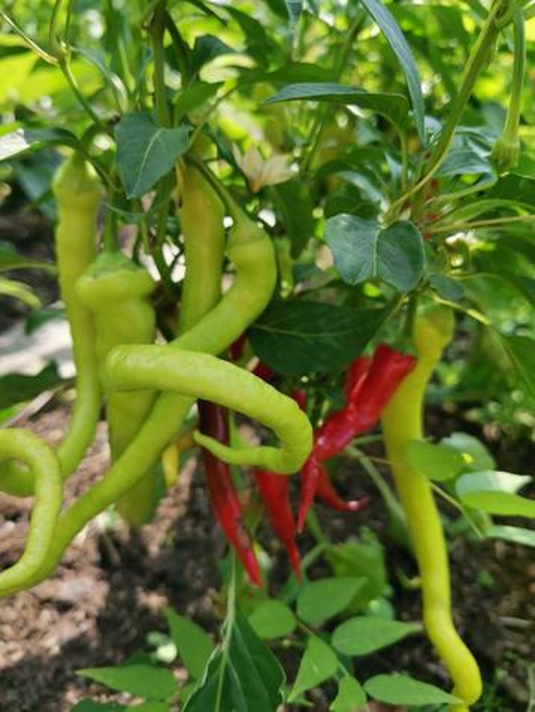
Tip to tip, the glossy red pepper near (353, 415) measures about 10.1 cm.
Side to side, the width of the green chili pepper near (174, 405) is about 2.4 cm.
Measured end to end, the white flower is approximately 2.7 cm.
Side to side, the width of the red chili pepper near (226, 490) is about 1.3 cm.
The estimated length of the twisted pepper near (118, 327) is 11.8 cm.
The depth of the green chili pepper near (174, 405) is 54.4 cm.
